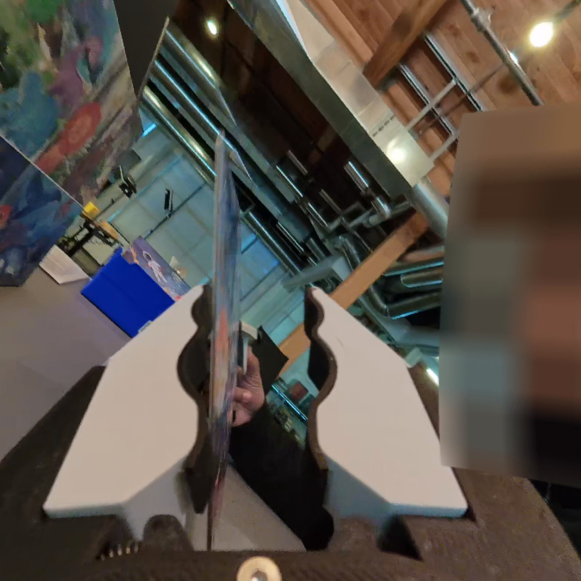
Of the two, pixel (13, 239) and pixel (283, 576), the one nearest the camera is pixel (283, 576).
Of the two, pixel (163, 6) and pixel (150, 519), the one nearest the camera is pixel (150, 519).
Of the two, pixel (3, 41) and pixel (336, 113), the one nearest the camera is pixel (3, 41).
From the viewpoint of this photo, pixel (298, 141) is 189.8 inches away.
